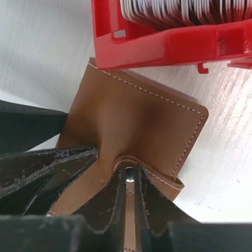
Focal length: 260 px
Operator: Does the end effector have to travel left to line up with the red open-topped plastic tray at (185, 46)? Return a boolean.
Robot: false
